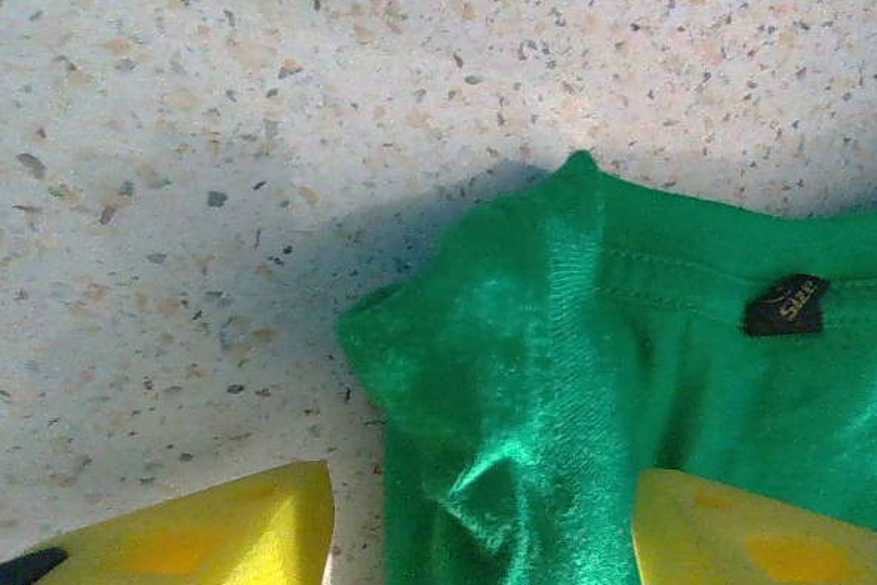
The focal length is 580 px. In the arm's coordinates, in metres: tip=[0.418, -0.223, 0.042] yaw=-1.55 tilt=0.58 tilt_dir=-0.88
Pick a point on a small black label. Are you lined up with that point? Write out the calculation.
Small black label: pixel (782, 305)
Going straight down, the gripper lands at: (468, 483)
Offset right in the image ~ 0.078 m
Offset up in the image ~ 0.024 m
Image right, in the arm's axes = (cos(yaw), sin(yaw)) = (cos(-1.55), sin(-1.55)) = (0.021, -1.000)
Image up, in the arm's axes = (-sin(yaw), cos(yaw)) = (1.000, 0.021)
Move = offset right * image right + offset up * image up = 0.078 * (0.021, -1.000) + 0.024 * (1.000, 0.021) = (0.026, -0.077) m
Target = tip + move = (0.418, -0.223) + (0.026, -0.077) = (0.444, -0.300) m
Distance to move = sqrt(0.026**2 + (-0.077)**2) = 0.081 m
Lined up (within 0.02 m)? 0.081 >= 0.02, so no
